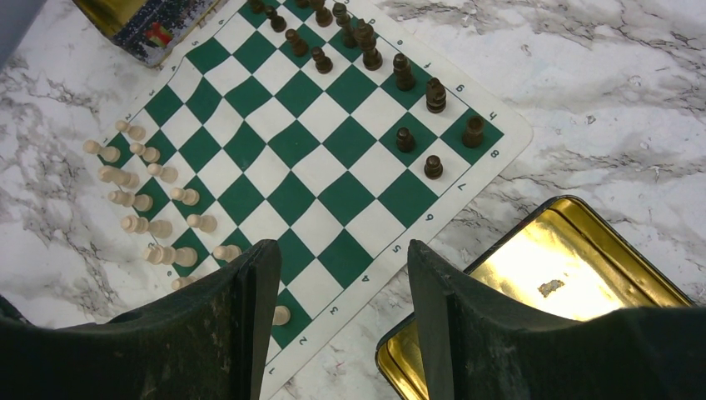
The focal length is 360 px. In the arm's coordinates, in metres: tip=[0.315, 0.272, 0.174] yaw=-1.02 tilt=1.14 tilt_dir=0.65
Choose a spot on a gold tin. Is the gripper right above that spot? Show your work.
Gold tin: at (562, 264)
Spot straight below the gripper: (392, 272)
Offset right in the image ≈ 0.125 m
Offset up in the image ≈ 0.002 m
Image right, in the arm's axes = (cos(yaw), sin(yaw)) = (cos(-1.02), sin(-1.02)) = (0.523, -0.852)
Image up, in the arm's axes = (-sin(yaw), cos(yaw)) = (0.852, 0.523)
Move = offset right * image right + offset up * image up = 0.125 * (0.523, -0.852) + 0.002 * (0.852, 0.523) = (0.067, -0.105) m
New position = tip + move = (0.315, 0.272) + (0.067, -0.105) = (0.382, 0.167) m
Length of the move = sqrt(0.067^2 + (-0.105)^2) = 0.125 m
Lined up (within 0.02 m)? 0.125 >= 0.02, so no
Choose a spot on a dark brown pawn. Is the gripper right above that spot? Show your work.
Dark brown pawn: at (300, 47)
Spot straight below the gripper: (392, 272)
Offset right in the image ≈ -0.080 m
Offset up in the image ≈ 0.214 m
Image right, in the arm's axes = (cos(yaw), sin(yaw)) = (cos(-1.02), sin(-1.02)) = (0.523, -0.852)
Image up, in the arm's axes = (-sin(yaw), cos(yaw)) = (0.852, 0.523)
Move = offset right * image right + offset up * image up = -0.080 * (0.523, -0.852) + 0.214 * (0.852, 0.523) = (0.140, 0.180) m
New position = tip + move = (0.315, 0.272) + (0.140, 0.180) = (0.455, 0.452) m
Length of the move = sqrt(0.140^2 + 0.180^2) = 0.228 m
Lined up (within 0.02 m)? 0.228 >= 0.02, so no
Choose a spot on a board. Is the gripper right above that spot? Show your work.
Board: at (270, 132)
Spot straight below the gripper: (392, 272)
Offset right in the image ≈ -0.113 m
Offset up in the image ≈ 0.134 m
Image right, in the arm's axes = (cos(yaw), sin(yaw)) = (cos(-1.02), sin(-1.02)) = (0.523, -0.852)
Image up, in the arm's axes = (-sin(yaw), cos(yaw)) = (0.852, 0.523)
Move = offset right * image right + offset up * image up = -0.113 * (0.523, -0.852) + 0.134 * (0.852, 0.523) = (0.055, 0.166) m
New position = tip + move = (0.315, 0.272) + (0.055, 0.166) = (0.370, 0.438) m
Length of the move = sqrt(0.055^2 + 0.166^2) = 0.175 m
Lined up (within 0.02 m)? 0.175 >= 0.02, so no
